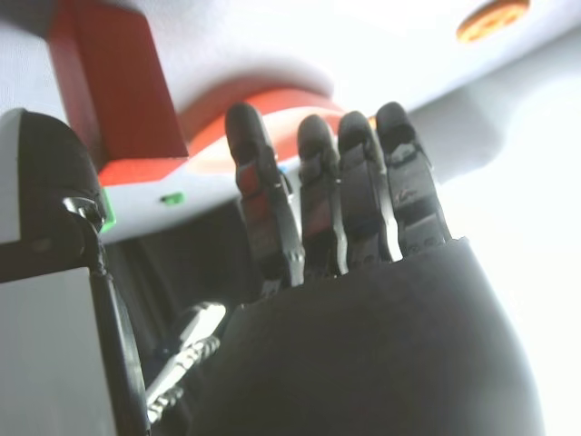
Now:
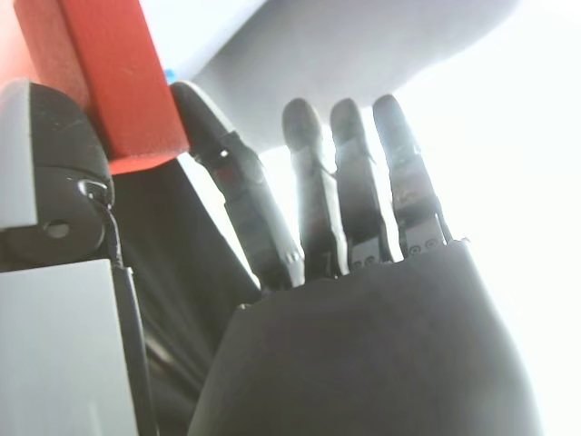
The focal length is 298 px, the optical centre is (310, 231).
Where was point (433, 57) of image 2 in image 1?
[455, 176]
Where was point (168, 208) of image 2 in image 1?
[216, 271]
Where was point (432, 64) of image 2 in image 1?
[454, 180]
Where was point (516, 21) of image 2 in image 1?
[503, 161]
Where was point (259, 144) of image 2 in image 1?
hidden
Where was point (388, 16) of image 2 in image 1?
[429, 153]
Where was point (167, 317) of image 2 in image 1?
[195, 375]
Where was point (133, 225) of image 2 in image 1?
[184, 283]
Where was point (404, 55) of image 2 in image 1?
[437, 174]
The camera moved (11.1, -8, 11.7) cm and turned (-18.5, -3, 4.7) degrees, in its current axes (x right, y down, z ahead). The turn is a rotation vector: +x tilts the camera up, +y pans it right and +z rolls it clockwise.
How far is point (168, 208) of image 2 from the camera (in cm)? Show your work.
Same point in image 1: (216, 271)
Lens distortion: small
Corrected for the turn = (216, 271) rotated by (18.5, 3, -4.7) degrees = (232, 181)
Shift in x = 232 - 168 = 64 px
Pixels from centre = 232 - 310 = -78 px
Depth = (focal length * move right - pixels from centre * move ahead) / shift = (298 * 11.1 - (-78) * 11.7) / 64 = (3307.8 - (-912.6)) / 64 = 4220.4 / 64 = 65.9 cm
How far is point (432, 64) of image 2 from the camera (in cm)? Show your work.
Same point in image 1: (454, 180)
Lens distortion: small
Corrected for the turn = (454, 180) rotated by (18.5, 3, -4.7) degrees = (484, 53)
Shift in x = 484 - 432 = 52 px
Pixels from centre = 484 - 310 = 174 px
Depth = (focal length * move right - pixels from centre * move ahead) / shift = (298 * 11.1 - 174 * 11.7) / 52 = (3307.8 - 2035.8) / 52 = 1272 / 52 = 24.5 cm
